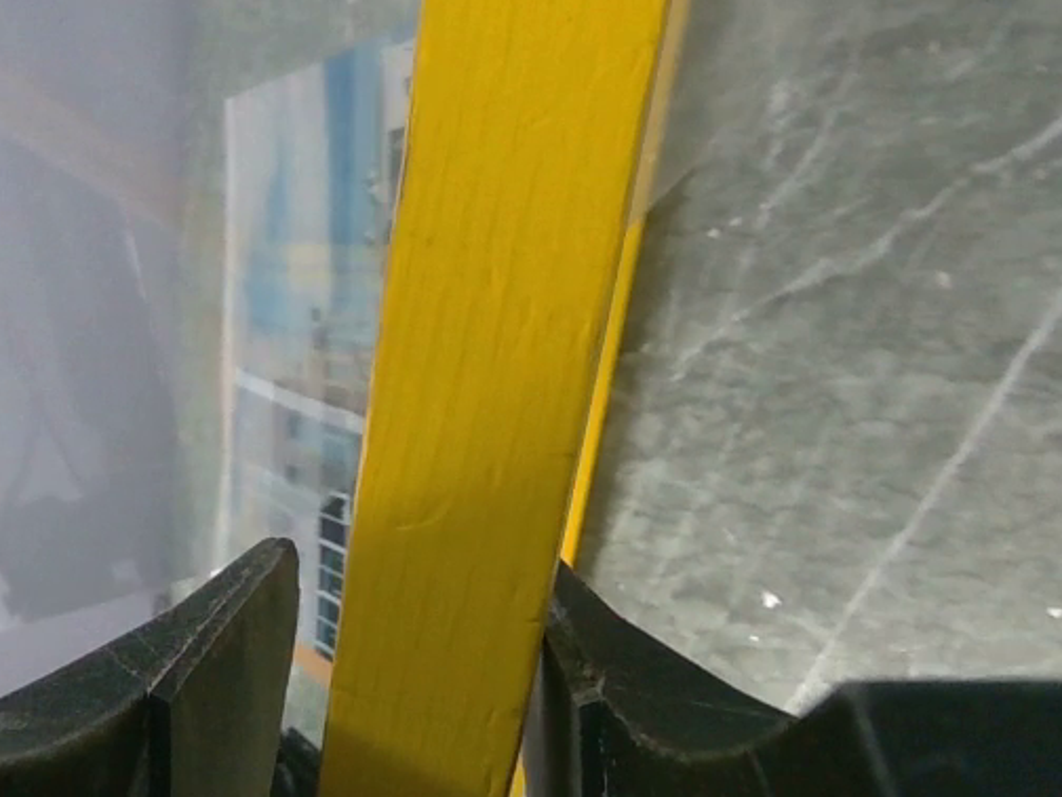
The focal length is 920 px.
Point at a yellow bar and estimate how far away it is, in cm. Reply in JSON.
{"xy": [542, 13], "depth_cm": 8.7}
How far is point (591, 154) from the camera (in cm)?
8.8
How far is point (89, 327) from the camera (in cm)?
79.7
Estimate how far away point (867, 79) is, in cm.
31.2
